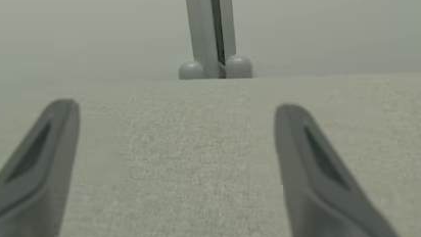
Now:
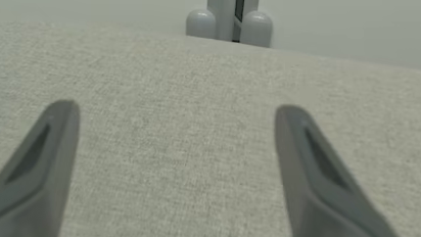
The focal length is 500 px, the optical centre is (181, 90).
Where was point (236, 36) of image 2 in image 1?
[222, 76]
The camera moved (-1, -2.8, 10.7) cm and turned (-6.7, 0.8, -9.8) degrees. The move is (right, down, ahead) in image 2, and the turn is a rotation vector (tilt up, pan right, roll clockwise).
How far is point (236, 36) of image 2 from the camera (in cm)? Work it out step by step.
Match in image 1: (222, 76)
Lens distortion: small
With the camera's turn undone = (222, 76) rotated by (6.7, -0.8, 9.8) degrees = (222, 24)
Shift in x = 222 - 236 = -14 px
Pixels from centre = 222 - 181 = 41 px
Depth = (focal length * move right - pixels from centre * move ahead) / shift = (500 * (-1) - 41 * 10.7) / (-14) = (-500 - 438.7) / (-14) = -938.7 / (-14) = 67.0 cm
